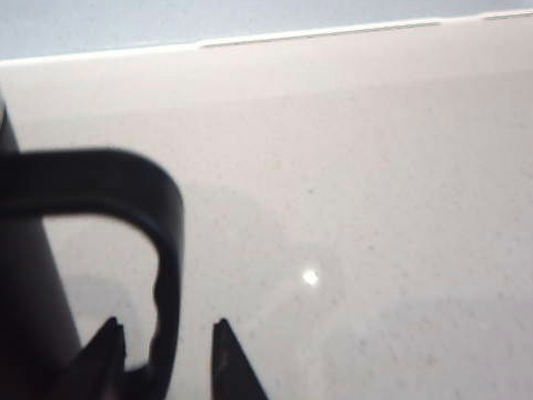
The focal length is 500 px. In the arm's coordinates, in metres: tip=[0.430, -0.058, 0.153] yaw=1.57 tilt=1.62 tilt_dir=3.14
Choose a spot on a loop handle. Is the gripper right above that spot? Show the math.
Loop handle: pixel (162, 220)
Where the gripper would land: (171, 338)
Gap right in the picture ≈ 0.002 m
Gap up in the picture ≈ -0.001 m
Picture right, in the arm's axes = (cos(yaw), sin(yaw)) = (cos(1.57), sin(1.57)) = (0.001, 1.000)
Picture up, in the arm's axes = (-sin(yaw), cos(yaw)) = (-1.000, 0.001)
Move = gap right * picture right + gap up * picture up = 0.002 * (0.001, 1.000) + (-0.001) * (-1.000, 0.001) = (0.001, 0.002) m
New position = tip + move = (0.430, -0.058) + (0.001, 0.002) = (0.431, -0.056) m
Length of the move = sqrt(0.001^2 + 0.002^2) = 0.002 m
Lined up (within 0.02 m)? 0.002 < 0.02, so yes
